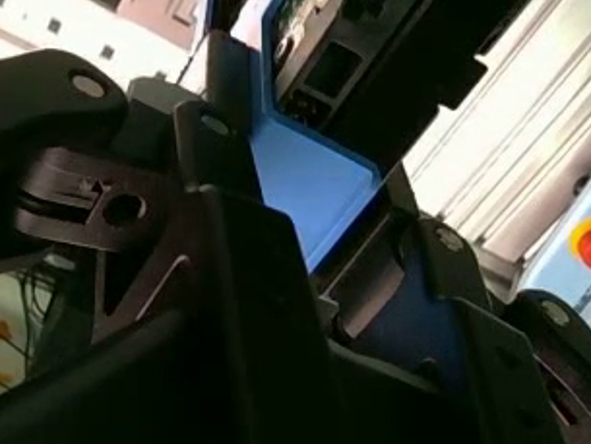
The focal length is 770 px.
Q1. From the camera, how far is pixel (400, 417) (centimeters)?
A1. 9.1 cm

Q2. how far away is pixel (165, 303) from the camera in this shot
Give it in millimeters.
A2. 96 mm

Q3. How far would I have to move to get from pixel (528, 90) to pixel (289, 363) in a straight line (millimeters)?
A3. 498 mm

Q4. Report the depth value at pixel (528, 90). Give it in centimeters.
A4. 53.9 cm

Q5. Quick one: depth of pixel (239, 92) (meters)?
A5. 0.138 m

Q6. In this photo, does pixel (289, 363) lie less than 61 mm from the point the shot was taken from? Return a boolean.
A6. False

